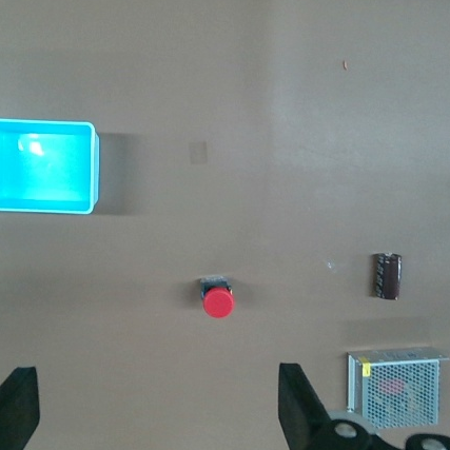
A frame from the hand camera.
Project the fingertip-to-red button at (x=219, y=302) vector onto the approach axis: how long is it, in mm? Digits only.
347
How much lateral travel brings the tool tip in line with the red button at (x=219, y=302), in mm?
right: 51
